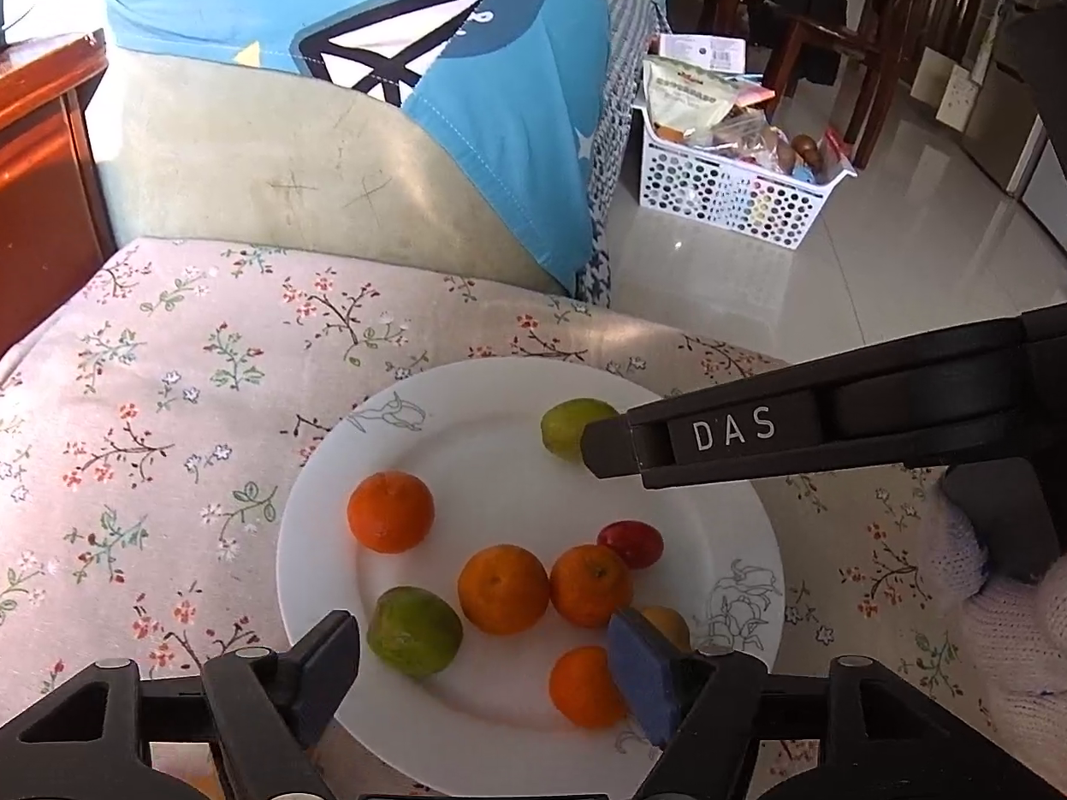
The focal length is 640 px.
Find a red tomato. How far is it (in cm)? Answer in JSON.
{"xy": [638, 543], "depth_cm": 24.1}
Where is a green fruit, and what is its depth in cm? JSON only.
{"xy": [415, 628], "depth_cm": 20.4}
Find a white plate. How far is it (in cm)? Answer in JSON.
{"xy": [477, 729], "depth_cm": 20.5}
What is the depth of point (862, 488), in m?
0.30
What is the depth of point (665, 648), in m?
0.12
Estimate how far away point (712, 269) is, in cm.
107.8
